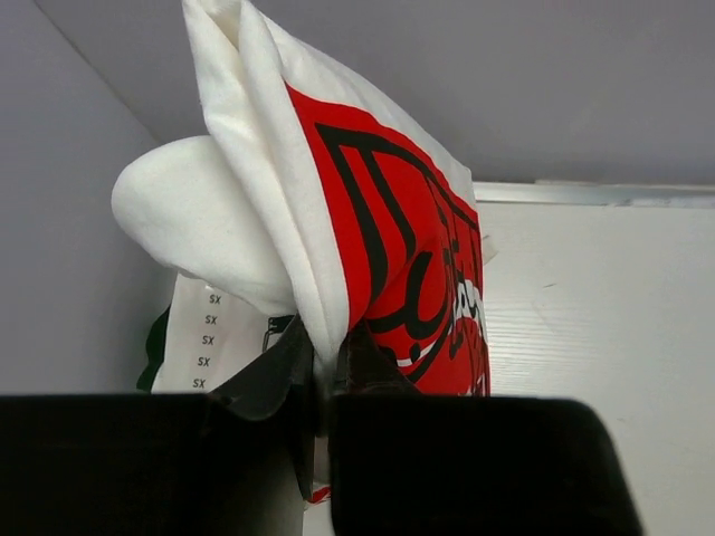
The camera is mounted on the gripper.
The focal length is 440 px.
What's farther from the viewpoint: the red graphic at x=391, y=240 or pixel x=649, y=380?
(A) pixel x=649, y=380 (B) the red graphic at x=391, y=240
(A)
